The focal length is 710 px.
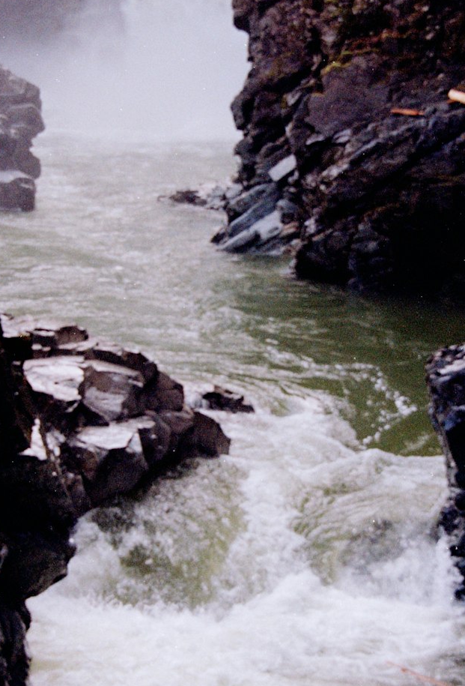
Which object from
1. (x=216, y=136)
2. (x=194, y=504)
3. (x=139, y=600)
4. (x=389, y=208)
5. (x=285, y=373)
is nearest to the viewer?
(x=139, y=600)

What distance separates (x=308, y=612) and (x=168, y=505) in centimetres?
220

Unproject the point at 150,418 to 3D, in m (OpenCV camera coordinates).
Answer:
(-1.04, 0.94, 9.10)

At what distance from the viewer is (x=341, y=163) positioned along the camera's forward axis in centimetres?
1689

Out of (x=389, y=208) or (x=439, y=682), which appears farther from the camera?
(x=389, y=208)

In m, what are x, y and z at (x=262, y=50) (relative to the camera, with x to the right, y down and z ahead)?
(0.85, -8.23, 19.47)

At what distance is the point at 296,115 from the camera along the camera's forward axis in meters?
18.1

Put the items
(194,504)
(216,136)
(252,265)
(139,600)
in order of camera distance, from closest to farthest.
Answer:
1. (139,600)
2. (194,504)
3. (252,265)
4. (216,136)

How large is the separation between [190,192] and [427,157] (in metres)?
16.1

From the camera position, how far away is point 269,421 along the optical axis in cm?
1080

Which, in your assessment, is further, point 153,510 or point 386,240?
point 386,240

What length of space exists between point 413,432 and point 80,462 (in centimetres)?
494

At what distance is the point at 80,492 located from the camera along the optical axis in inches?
310

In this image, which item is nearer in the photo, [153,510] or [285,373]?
[153,510]

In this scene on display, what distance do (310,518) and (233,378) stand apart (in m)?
4.33

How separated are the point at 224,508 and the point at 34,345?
11.2ft

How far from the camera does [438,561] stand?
284 inches

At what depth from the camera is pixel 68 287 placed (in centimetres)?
1741

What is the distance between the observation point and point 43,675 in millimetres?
5911

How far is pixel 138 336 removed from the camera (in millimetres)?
14074

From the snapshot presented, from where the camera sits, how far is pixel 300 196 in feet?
64.4

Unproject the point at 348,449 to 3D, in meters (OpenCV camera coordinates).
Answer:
(1.58, 1.43, 10.04)

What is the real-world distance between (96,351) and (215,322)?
587 centimetres
